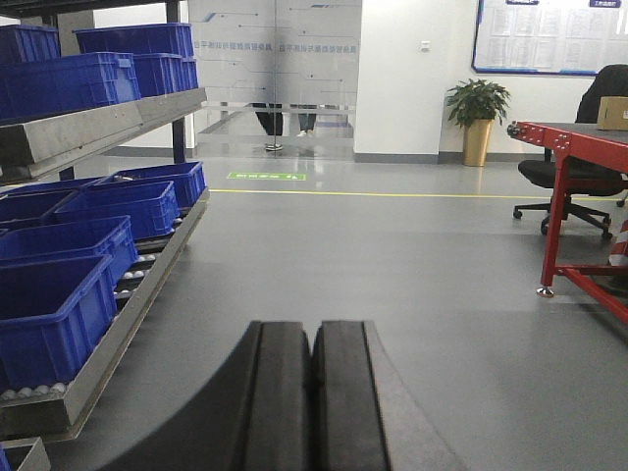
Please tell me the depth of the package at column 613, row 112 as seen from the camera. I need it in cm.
217 cm.
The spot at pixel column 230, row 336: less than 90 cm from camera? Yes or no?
No.
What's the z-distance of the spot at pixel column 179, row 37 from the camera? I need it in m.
2.14 m.
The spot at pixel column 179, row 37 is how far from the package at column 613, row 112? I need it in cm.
198 cm.
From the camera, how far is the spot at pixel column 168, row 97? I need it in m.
1.77 m.
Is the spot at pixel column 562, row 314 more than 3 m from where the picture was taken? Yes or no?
No.
